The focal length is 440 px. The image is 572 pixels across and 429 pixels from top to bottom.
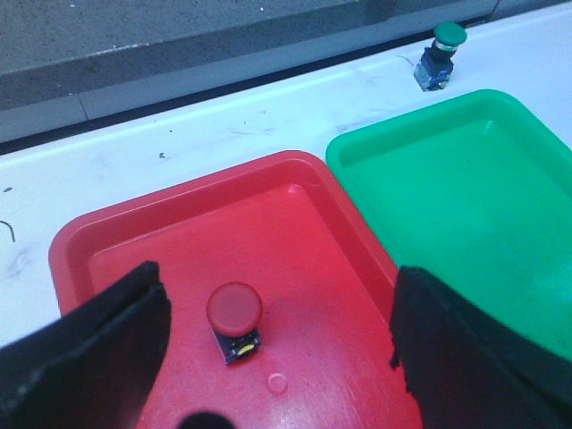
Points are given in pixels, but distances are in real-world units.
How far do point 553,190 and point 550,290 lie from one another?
127 millimetres

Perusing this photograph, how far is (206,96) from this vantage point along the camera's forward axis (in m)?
0.52

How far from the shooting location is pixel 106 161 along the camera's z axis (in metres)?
0.46

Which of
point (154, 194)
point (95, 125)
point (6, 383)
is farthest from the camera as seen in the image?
point (95, 125)

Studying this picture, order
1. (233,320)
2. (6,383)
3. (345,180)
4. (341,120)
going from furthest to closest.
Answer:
(341,120) → (345,180) → (233,320) → (6,383)

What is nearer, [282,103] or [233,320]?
[233,320]

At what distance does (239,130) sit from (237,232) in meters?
0.14

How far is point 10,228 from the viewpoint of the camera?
0.40m

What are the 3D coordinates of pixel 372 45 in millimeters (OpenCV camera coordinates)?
(117, -204, 601)

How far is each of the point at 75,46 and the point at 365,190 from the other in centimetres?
31.3

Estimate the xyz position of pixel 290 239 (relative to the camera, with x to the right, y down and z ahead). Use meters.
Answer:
(0.004, 0.043, 0.418)

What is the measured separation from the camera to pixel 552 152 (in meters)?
0.49

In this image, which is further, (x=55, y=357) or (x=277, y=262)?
(x=277, y=262)

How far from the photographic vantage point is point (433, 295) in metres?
0.09

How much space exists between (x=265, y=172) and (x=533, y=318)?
0.909 feet

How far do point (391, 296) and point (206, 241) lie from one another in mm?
172

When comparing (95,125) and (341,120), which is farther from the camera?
(341,120)

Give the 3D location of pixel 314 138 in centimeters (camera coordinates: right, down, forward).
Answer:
(3.2, -6.5, 50.2)

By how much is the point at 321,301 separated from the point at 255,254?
7.4cm

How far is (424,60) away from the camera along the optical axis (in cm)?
55.4

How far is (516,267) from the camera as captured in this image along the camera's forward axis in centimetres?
42.4

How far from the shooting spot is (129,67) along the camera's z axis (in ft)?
1.41

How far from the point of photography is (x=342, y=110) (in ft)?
1.75
